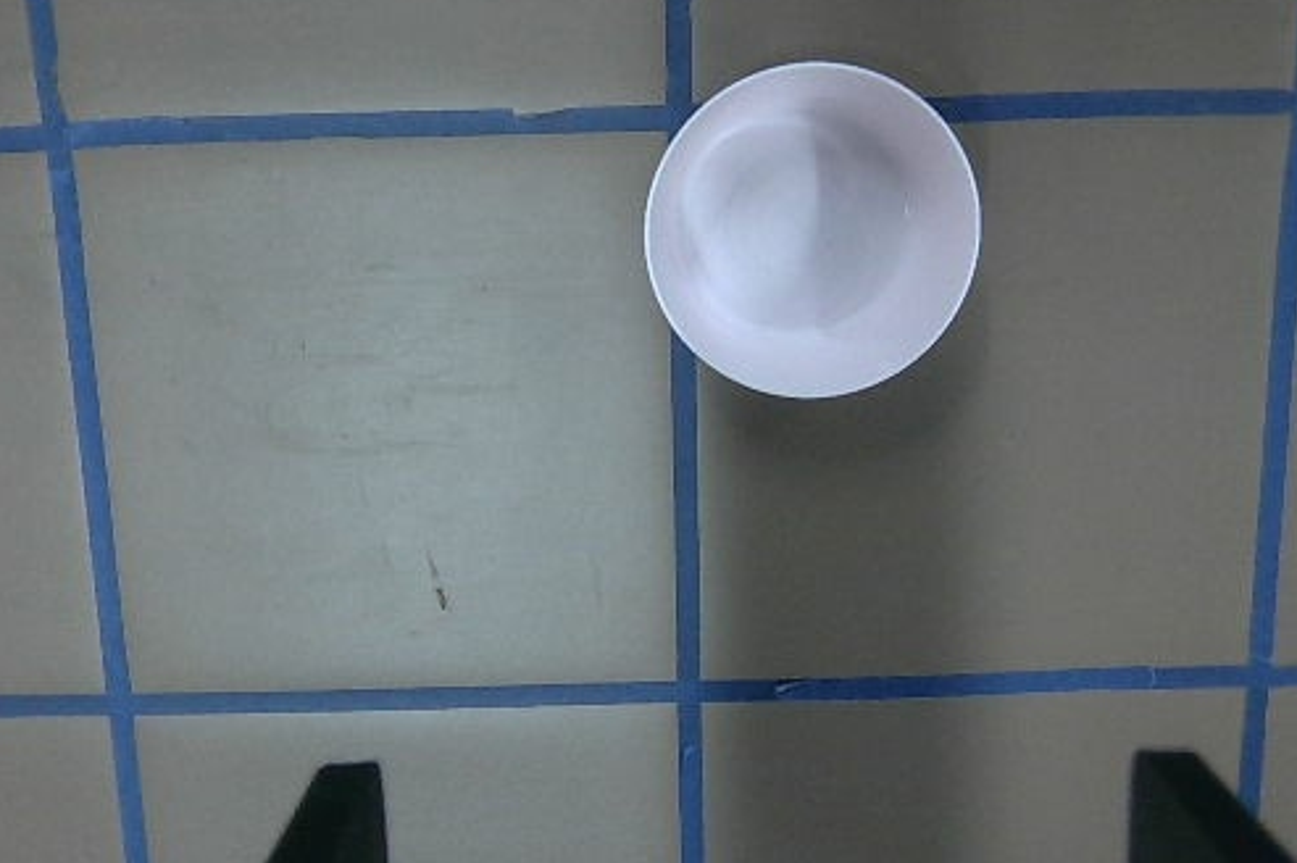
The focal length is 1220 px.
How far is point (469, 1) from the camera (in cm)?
46.0
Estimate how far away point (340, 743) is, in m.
0.518
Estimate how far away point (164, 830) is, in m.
0.526
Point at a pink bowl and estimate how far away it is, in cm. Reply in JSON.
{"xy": [814, 230], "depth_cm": 47.2}
